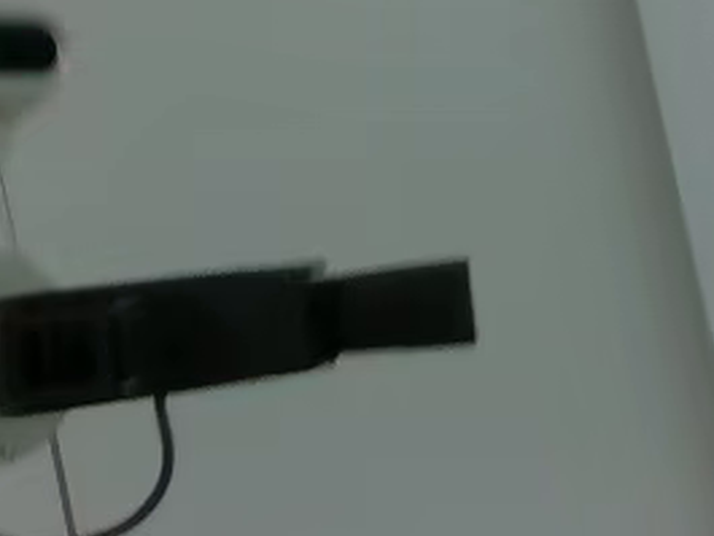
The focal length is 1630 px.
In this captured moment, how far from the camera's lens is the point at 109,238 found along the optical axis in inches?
31.94

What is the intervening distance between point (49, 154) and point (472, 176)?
0.221 m

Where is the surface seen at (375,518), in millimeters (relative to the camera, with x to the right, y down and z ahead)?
(10, 130, 844)

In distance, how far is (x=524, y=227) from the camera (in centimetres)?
87.2

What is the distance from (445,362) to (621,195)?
13.6 centimetres

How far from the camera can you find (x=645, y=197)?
0.893 meters

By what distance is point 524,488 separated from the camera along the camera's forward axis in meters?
0.867

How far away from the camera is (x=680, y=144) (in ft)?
2.890

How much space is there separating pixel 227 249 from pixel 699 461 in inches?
11.36

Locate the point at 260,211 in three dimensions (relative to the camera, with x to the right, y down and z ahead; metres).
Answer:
(-0.049, -0.029, 0.832)

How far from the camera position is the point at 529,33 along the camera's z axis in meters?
0.876

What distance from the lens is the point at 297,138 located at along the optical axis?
0.839 metres

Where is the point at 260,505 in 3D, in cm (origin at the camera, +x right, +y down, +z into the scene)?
(-4.9, 12.1, 82.8)

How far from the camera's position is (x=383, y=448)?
84.7cm

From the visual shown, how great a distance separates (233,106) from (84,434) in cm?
18.1

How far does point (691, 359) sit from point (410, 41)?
0.768 feet

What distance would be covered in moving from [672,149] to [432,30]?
14.8 centimetres

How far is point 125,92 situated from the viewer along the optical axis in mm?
816
